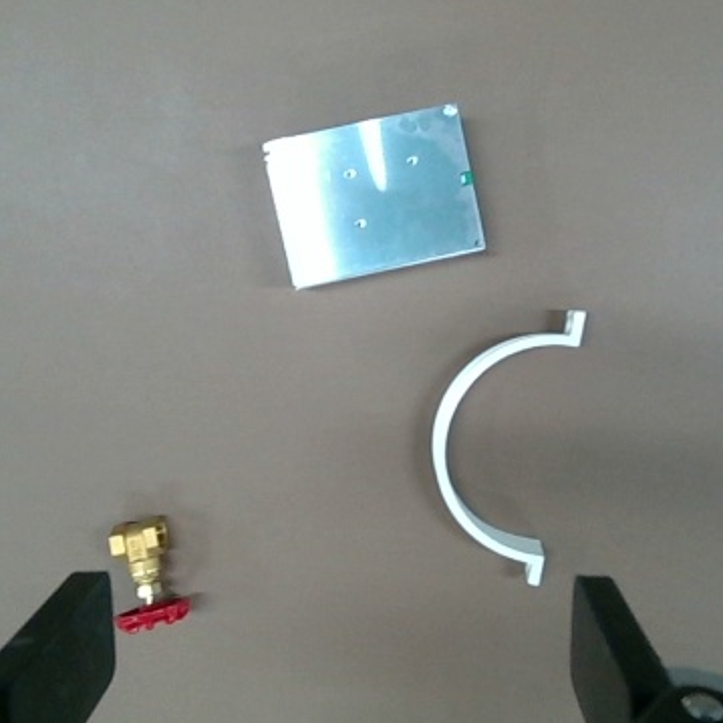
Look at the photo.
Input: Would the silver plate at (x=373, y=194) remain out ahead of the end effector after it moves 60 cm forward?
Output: No
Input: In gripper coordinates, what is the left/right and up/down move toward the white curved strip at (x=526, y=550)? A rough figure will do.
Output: The gripper should go 0.11 m right and 0.14 m down.
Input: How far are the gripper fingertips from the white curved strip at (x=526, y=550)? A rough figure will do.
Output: It's 0.42 m.
